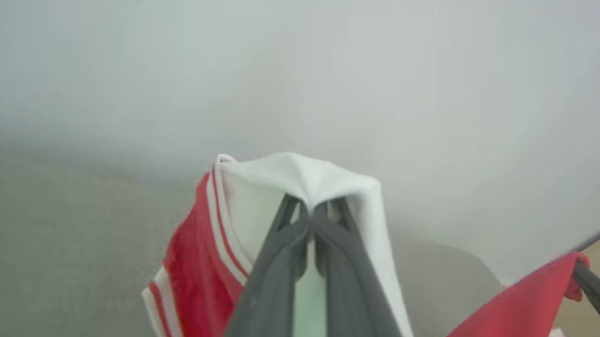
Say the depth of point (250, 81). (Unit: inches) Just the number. 17.2
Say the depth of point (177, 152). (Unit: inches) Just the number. 18.6
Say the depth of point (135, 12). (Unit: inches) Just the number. 13.9
